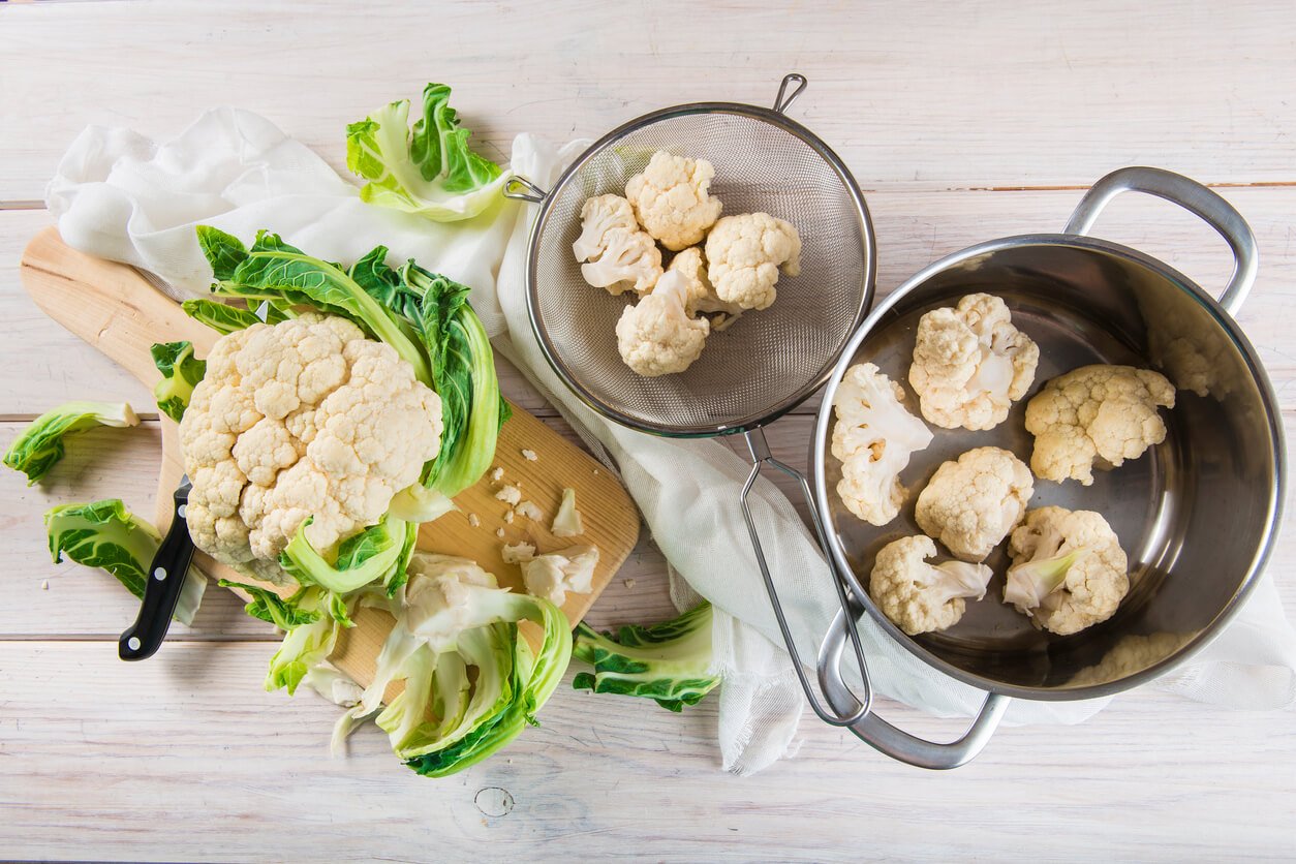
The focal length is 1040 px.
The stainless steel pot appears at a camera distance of 58.2 cm.
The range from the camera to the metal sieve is 59.4 cm.
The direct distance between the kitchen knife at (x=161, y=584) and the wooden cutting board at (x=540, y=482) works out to 21.9 cm.
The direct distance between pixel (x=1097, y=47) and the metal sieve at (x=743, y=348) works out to 26.8 cm.
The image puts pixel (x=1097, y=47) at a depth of 59.5 cm.
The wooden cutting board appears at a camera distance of 57.9 cm.
